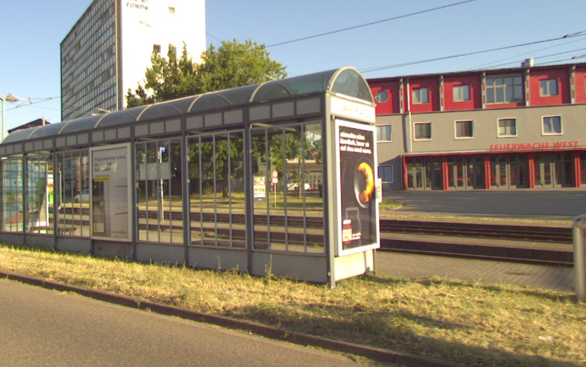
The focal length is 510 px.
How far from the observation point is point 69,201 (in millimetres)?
10410

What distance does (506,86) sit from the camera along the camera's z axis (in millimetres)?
56585

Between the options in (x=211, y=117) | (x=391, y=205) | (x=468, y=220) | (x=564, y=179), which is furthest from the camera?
(x=564, y=179)

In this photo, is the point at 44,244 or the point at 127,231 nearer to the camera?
the point at 127,231

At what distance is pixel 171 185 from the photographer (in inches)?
347

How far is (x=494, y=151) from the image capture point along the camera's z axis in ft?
180

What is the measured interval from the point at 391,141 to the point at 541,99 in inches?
585

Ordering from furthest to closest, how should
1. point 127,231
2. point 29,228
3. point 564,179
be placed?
point 564,179
point 29,228
point 127,231

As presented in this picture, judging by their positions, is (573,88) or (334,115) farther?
(573,88)

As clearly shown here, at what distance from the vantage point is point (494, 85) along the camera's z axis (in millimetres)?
56542

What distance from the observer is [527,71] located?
55.4 meters

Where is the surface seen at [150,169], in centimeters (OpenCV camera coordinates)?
(-265, -25, 920)

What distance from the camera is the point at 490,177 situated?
183 ft

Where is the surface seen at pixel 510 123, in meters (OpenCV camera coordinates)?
(21.63, -5.97, 55.89)

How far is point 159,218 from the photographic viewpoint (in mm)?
9045

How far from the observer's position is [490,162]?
56.0 metres

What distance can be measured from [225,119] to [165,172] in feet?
5.58

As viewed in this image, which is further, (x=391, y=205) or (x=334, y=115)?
(x=391, y=205)

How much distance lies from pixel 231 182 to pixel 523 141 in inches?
2095

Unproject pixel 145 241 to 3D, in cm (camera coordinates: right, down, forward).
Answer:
(-275, 106, 921)

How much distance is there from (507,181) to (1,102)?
167 feet

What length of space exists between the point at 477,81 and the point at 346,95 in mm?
52847

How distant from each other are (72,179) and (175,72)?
43102 mm
